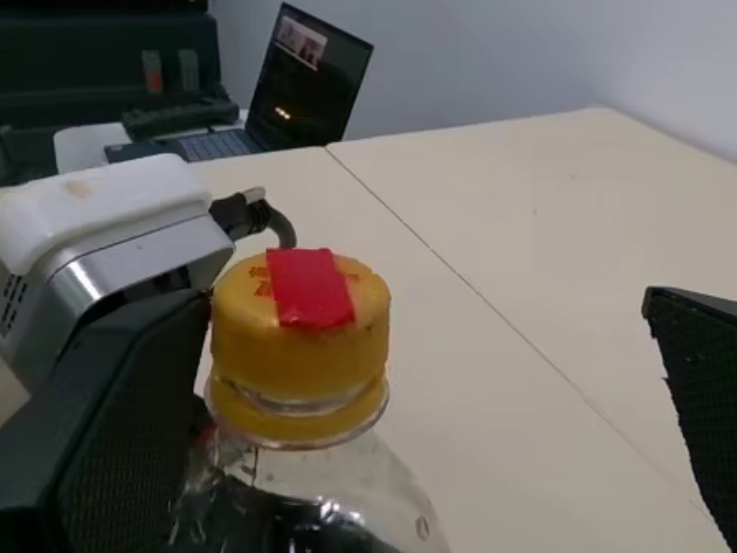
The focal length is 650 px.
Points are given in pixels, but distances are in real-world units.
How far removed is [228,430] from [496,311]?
0.362 meters

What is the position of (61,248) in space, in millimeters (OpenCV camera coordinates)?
(-54, -5, 113)

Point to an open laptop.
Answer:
[286,81]

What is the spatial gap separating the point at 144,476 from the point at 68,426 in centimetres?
1.6

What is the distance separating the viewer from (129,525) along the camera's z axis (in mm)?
70

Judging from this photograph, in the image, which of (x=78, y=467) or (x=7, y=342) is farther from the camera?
(x=7, y=342)

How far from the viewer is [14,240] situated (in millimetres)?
111

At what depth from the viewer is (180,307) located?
0.085 meters

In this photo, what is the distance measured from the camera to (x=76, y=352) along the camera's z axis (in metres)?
0.072

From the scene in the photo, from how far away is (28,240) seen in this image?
0.361ft

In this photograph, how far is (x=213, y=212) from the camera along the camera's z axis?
0.522 feet

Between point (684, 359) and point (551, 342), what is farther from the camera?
point (551, 342)

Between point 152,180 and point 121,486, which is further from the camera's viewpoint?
point 152,180

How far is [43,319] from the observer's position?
0.381 ft

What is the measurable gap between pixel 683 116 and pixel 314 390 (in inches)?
30.53

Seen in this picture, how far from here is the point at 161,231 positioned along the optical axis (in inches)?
4.94

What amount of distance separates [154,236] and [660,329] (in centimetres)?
9.0

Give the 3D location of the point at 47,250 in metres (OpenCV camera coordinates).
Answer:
(-0.056, -0.005, 0.111)
